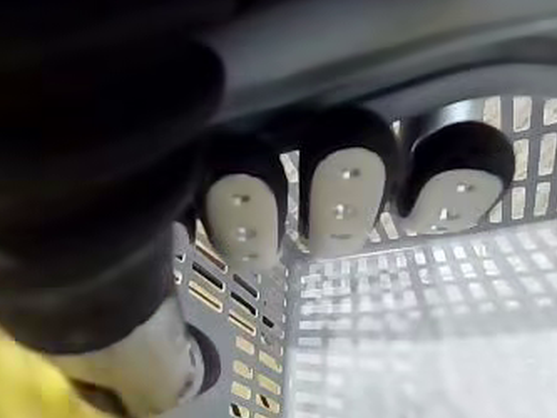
The spot at (x=551, y=338) has a depth from the camera of 33 centimetres.
The spot at (x=245, y=183) has a depth from the camera of 9 centimetres.
The basket handle @ (x=505, y=2) has a depth from the camera of 7 centimetres.
The spot at (x=218, y=231) has a depth from the camera of 10 centimetres.
The spot at (x=265, y=84) has a depth from the camera of 8 centimetres.
The spot at (x=424, y=330) has a depth from the camera of 35 centimetres.
From where the picture was taken, the spot at (x=462, y=295) is about 36 centimetres away.
From the lens, the spot at (x=316, y=44) is about 8 centimetres away.
